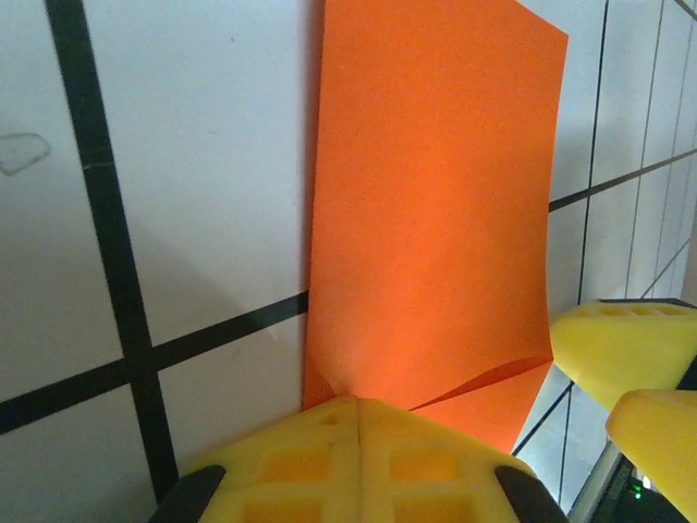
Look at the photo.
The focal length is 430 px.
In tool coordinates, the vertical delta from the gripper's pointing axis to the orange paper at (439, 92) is 6.4 centimeters up.
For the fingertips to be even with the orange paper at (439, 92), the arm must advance 3.7 centimeters.
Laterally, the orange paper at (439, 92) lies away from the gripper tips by 2.0 centimeters right.
